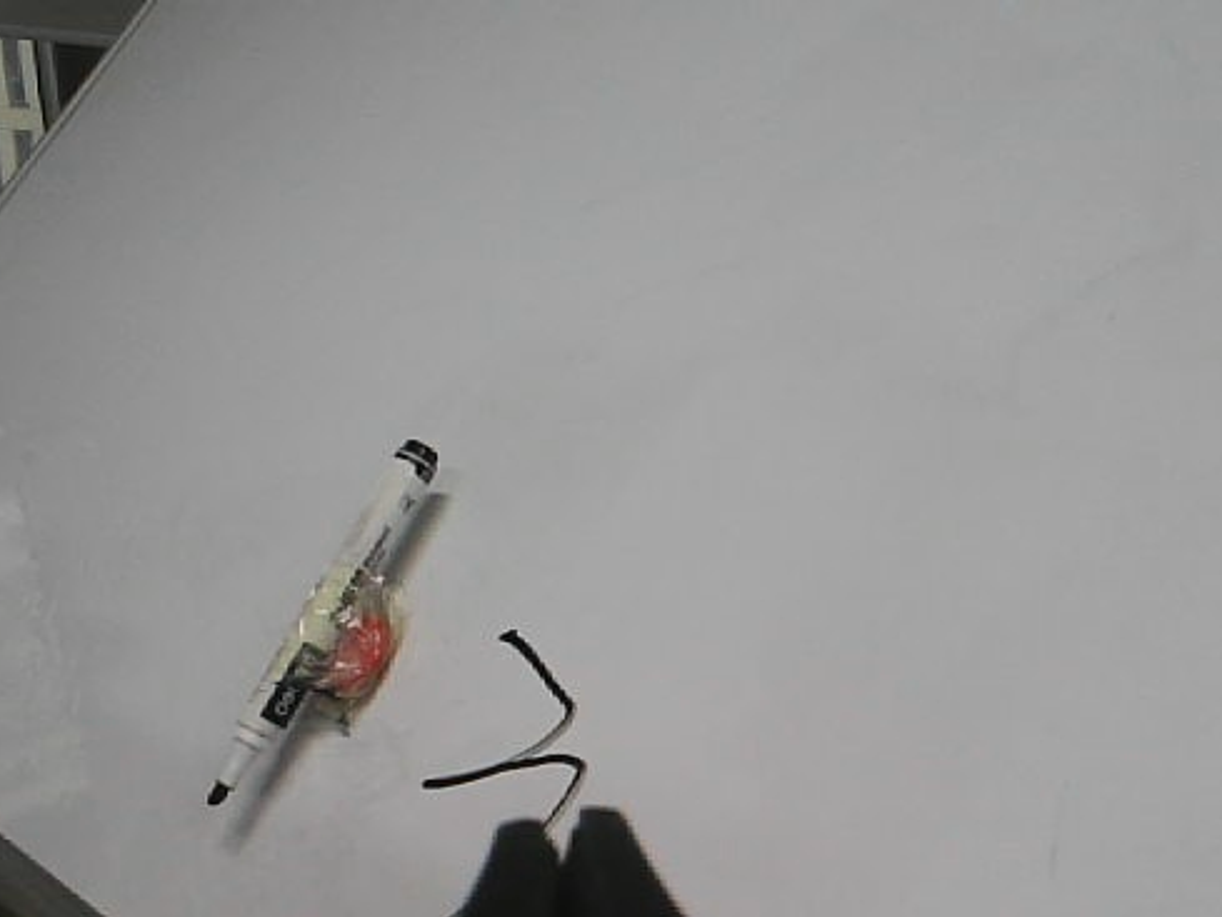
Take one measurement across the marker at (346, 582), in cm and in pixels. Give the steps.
True size ≈ 14.3 cm
Endpoints: (213, 803), (428, 448)
Apparent size = √((428 − 213)² + (803 − 448)²) = 415 px
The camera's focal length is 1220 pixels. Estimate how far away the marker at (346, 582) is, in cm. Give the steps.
Depth = focal length × true size ÷ apparent size = 1220 × 14.3 ÷ 415 = 42.0 cm
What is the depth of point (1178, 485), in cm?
29.4
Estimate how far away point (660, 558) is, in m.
0.371
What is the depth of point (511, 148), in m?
0.530
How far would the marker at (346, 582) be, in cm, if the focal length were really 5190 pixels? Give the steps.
Depth = focal length × true size ÷ apparent size = 5190 × 14.3 ÷ 415 = 178.8 cm
